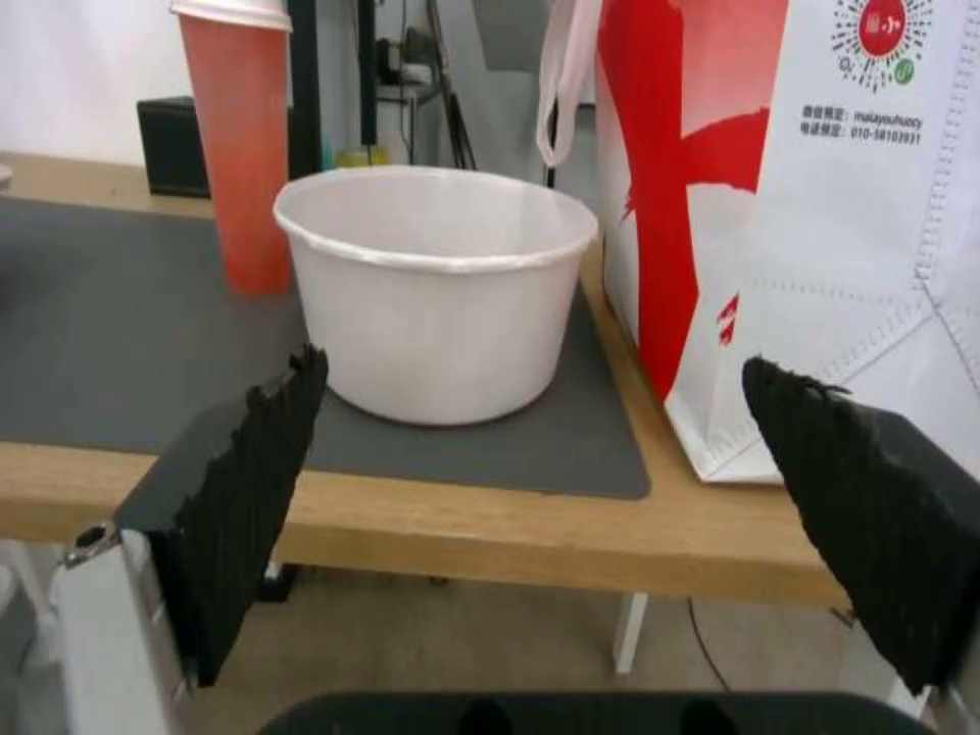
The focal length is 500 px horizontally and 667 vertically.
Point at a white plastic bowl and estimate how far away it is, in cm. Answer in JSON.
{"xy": [437, 274], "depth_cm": 27.0}
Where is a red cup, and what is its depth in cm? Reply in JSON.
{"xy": [236, 59], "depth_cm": 38.4}
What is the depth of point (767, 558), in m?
0.260
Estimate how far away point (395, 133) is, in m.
1.763
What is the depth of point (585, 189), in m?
2.770
